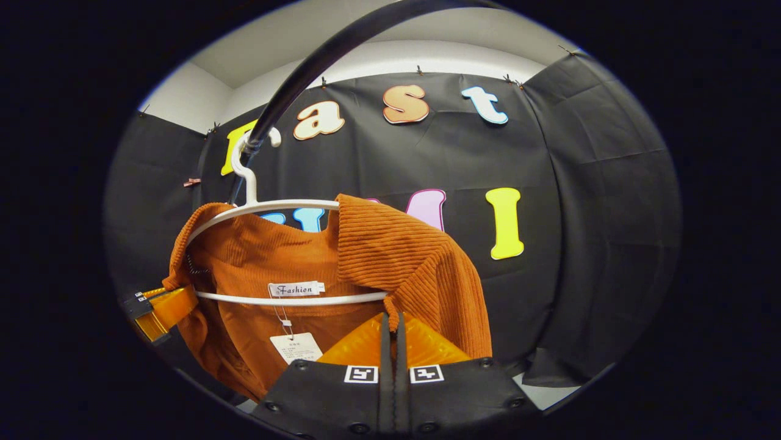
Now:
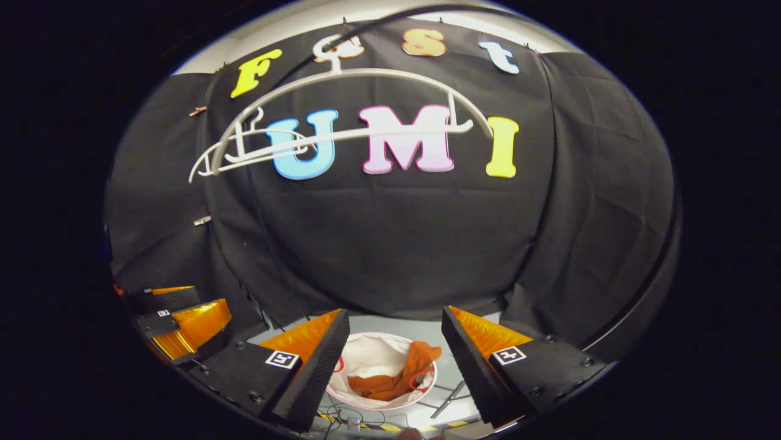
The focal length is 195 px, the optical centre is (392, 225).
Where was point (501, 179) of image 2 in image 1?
[508, 259]
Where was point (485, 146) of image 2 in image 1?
[488, 229]
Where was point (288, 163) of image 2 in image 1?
hidden
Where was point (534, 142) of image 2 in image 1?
[537, 206]
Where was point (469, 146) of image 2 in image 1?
[470, 235]
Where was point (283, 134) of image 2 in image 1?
hidden
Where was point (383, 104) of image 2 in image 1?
[370, 195]
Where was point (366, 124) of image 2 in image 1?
hidden
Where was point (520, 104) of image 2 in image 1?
[516, 162]
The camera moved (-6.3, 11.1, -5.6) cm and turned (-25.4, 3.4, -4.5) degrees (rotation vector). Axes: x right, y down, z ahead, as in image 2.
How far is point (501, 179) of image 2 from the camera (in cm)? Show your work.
Same point in image 1: (508, 259)
Lens distortion: too large to triangulate
Depth by eye ≈ 75.3 cm
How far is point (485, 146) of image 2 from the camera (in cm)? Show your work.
Same point in image 1: (488, 229)
Lens distortion: too large to triangulate
Depth by eye ≈ 68.2 cm
